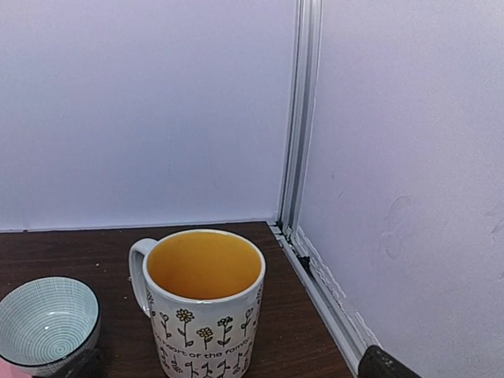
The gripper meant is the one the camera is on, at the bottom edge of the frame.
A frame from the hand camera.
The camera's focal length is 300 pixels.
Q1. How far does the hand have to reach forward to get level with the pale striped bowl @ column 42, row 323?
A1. ~4.8 inches

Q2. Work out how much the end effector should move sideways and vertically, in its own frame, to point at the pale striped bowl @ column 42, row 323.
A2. left by 7.5 inches / down by 4.8 inches

